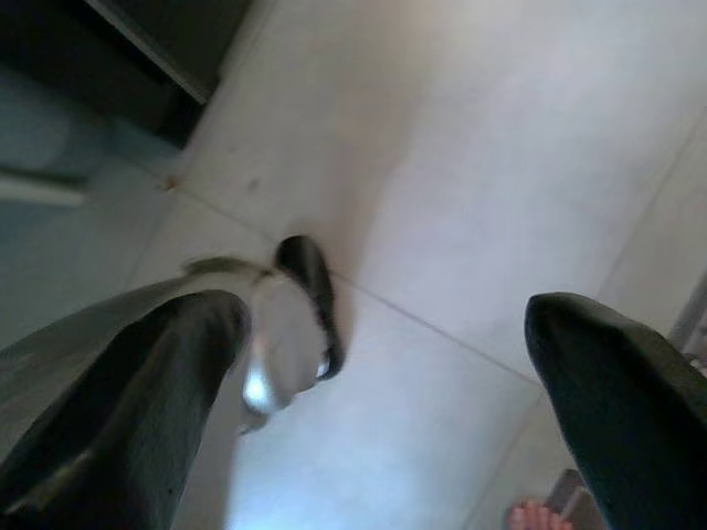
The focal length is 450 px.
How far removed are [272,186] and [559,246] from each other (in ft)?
1.30

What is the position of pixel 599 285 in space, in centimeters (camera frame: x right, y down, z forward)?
(33.3, 3.5, 60.5)

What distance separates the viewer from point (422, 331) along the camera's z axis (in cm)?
62.2

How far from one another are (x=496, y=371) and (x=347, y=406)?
0.21 m

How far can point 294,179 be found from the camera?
0.61 metres

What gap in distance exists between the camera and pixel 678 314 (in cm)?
59.5

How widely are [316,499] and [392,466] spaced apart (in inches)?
4.67

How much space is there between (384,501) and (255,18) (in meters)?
0.69

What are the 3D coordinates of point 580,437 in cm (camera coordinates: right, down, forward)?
(4.2, 3.3, 8.2)

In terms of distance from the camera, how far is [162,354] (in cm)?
6.9

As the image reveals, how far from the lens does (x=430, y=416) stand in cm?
62.3

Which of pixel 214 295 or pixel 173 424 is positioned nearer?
pixel 173 424

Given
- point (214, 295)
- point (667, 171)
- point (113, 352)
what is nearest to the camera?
point (113, 352)

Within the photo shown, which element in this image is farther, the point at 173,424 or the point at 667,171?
the point at 667,171

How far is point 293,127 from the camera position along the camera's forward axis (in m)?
0.60

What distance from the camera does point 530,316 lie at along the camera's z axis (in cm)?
10.0

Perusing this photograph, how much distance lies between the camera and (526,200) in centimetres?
59.9

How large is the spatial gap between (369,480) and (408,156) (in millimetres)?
454

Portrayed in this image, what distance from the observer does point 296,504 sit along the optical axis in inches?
25.01

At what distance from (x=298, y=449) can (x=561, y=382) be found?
60.4cm

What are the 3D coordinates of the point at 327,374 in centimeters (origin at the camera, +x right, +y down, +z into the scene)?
(-3.6, 15.7, 61.2)

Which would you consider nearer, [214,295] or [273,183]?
[214,295]

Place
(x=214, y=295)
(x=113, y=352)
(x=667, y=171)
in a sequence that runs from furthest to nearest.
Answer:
(x=667, y=171), (x=214, y=295), (x=113, y=352)
